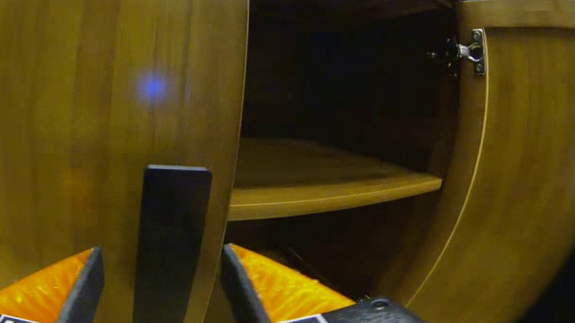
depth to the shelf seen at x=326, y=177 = 11.4 inches
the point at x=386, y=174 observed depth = 12.5 inches
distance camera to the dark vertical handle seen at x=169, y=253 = 5.4 inches
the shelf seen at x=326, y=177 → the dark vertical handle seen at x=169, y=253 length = 7.1 inches
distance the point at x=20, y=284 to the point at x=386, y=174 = 12.6 inches
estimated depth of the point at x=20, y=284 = 3.0 inches
